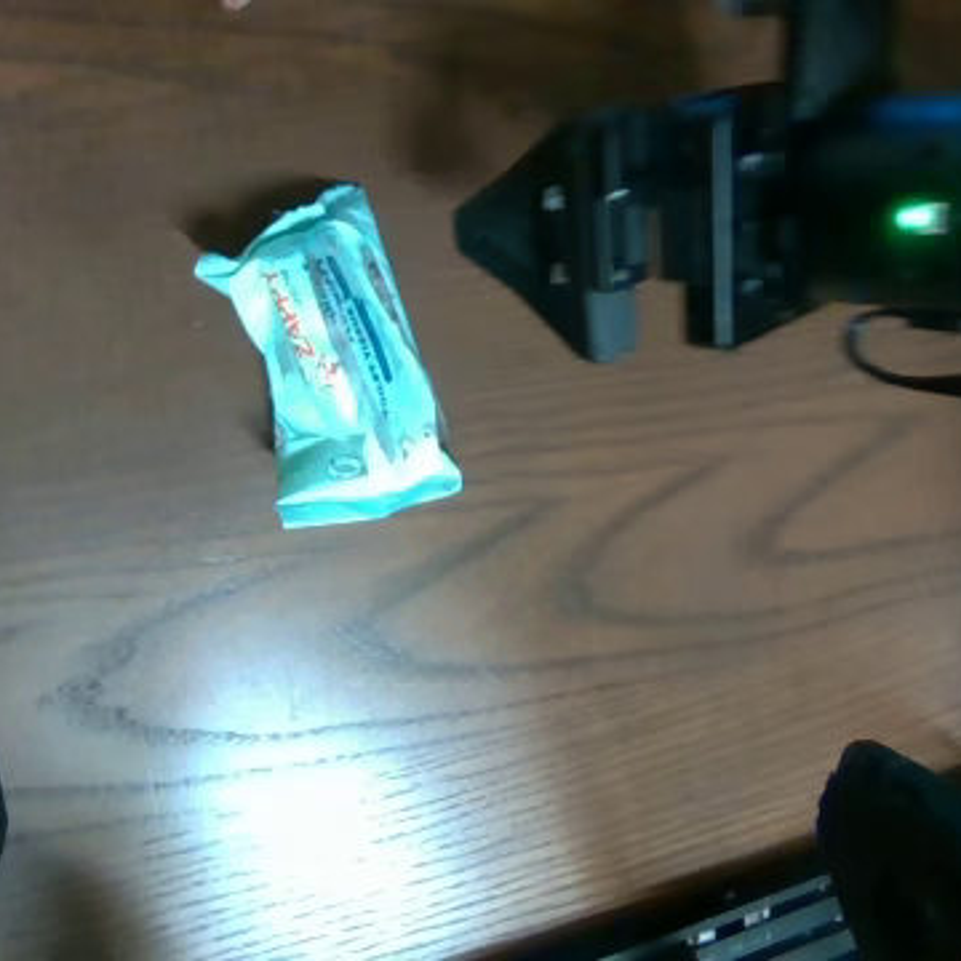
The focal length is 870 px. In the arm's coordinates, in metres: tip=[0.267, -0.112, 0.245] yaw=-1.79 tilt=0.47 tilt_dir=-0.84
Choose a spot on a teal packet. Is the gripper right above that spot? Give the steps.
Teal packet: pixel (308, 284)
Where the gripper would land: (220, 515)
Offset right in the image ≈ 0.028 m
Offset up in the image ≈ 0.086 m
Image right, in the arm's axes = (cos(yaw), sin(yaw)) = (cos(-1.79), sin(-1.79)) = (-0.217, -0.976)
Image up, in the arm's axes = (-sin(yaw), cos(yaw)) = (0.976, -0.217)
Move = offset right · image right + offset up · image up = 0.028 · (-0.217, -0.976) + 0.086 · (0.976, -0.217) = (0.078, -0.046) m
Target = tip + move = (0.267, -0.112) + (0.078, -0.046) = (0.345, -0.158) m
Length of the move = √(0.078² + (-0.046)²) = 0.091 m
Lined up (within 0.02 m)? 0.091 ≥ 0.02, so no
